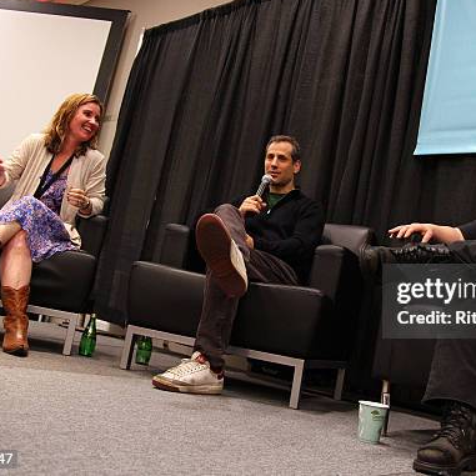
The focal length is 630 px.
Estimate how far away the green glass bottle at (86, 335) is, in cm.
267.4
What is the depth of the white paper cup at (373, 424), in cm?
173.5
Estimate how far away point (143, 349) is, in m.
2.738
